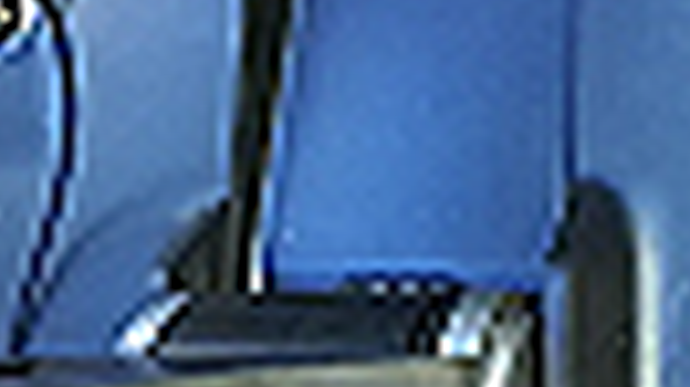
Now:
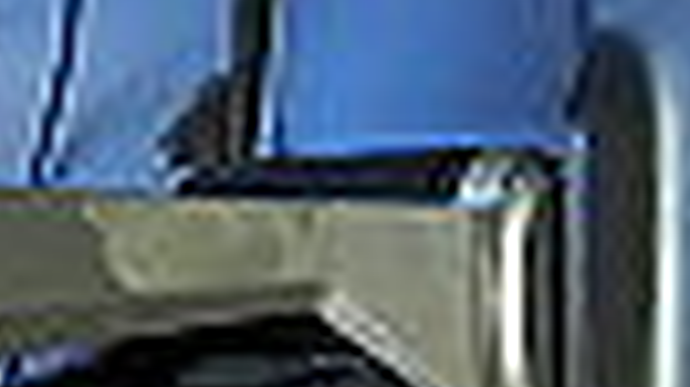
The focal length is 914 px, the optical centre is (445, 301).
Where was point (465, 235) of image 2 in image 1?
[444, 384]
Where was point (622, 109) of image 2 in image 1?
[602, 255]
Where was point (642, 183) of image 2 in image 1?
[622, 328]
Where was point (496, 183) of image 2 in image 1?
[475, 331]
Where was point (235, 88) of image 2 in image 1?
[231, 215]
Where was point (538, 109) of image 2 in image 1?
[524, 246]
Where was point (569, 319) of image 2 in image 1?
out of view
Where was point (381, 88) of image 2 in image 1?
[372, 219]
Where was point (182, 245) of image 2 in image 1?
out of view
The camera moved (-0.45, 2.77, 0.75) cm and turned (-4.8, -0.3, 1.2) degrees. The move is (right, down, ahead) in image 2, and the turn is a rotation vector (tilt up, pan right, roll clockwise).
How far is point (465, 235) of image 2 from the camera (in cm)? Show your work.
Match in image 1: (444, 384)
Lens distortion: small
Without the rotation = (444, 384) rotated by (4.8, 0.3, -1.2) degrees = (450, 307)
Parallax in y = 307 − 235 = 72 px
Pixels from centre = 307 − 301 = 6 px
Depth = (focal length × move down − pixels from centre × move ahead) / parallax = (914 × 2.77 − 6 × 0.75) / 72 = (2531.78 − 4.5) / 72 = 2527.28 / 72 = 35.1 cm
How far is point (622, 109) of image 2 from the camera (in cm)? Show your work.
Match in image 1: (602, 255)
Lens distortion: small
Without the rotation = (602, 255) rotated by (4.8, 0.3, -1.2) degrees = (606, 174)
Parallax in y = 174 − 109 = 65 px
Pixels from centre = 174 − 301 = -127 px
Depth = (focal length × move down − pixels from centre × move ahead) / parallax = (914 × 2.77 − (-127) × 0.75) / 65 = (2531.78 − (-95.25)) / 65 = 2627.03 / 65 = 40.4 cm
